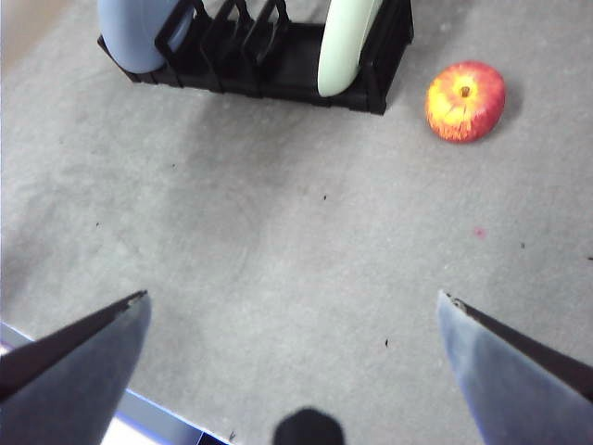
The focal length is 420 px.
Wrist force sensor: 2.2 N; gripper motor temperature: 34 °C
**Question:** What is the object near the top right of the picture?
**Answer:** It is an apple.

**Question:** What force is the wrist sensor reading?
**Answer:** 2.2 N

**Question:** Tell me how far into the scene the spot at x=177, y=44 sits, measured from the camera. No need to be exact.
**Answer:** 58 cm.

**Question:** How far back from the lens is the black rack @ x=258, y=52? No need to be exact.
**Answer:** 53 cm.

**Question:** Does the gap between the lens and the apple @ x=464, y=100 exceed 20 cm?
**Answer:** Yes.

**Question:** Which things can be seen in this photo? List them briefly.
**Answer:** An apple, a rack, two dishes, gripper fingers, a speckled surface

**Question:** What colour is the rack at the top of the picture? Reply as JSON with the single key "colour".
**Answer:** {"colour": "black"}

